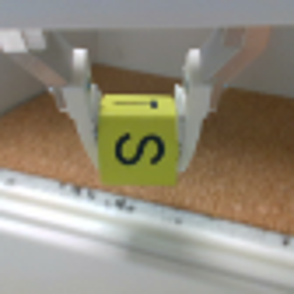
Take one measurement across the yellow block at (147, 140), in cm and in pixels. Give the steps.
Physical span ≈ 3.5 cm
Opposite edges: (99, 140), (176, 140)
Span in pixels = 176 − 99 = 77 px
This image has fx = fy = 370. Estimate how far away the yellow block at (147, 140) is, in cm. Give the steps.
Depth = focal length × physical span / span in pixels = 370 × 3.5 / 77 = 16.8 cm
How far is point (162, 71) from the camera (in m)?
0.51
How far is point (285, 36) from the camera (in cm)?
45.7
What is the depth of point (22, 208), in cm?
23.3
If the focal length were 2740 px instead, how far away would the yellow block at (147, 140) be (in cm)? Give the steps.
Depth = focal length × physical span / span in pixels = 2740 × 3.5 / 77 = 124.5 cm
